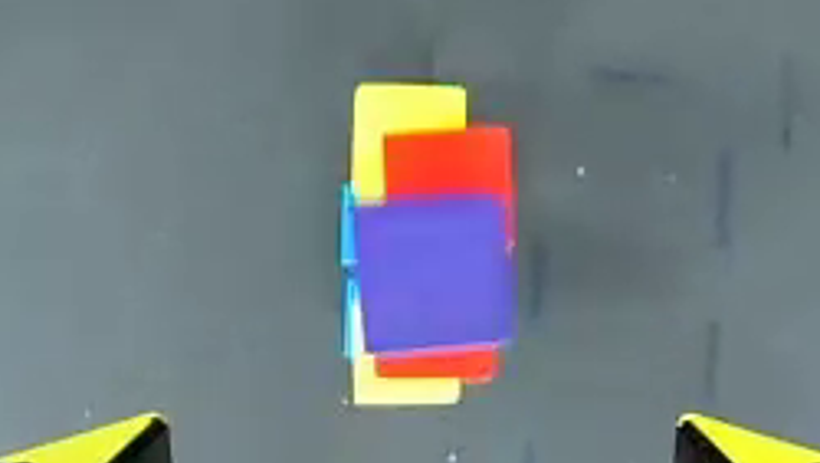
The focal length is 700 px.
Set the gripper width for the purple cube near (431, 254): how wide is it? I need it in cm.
approximately 3.4 cm
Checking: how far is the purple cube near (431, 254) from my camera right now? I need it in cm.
approximately 15.6 cm
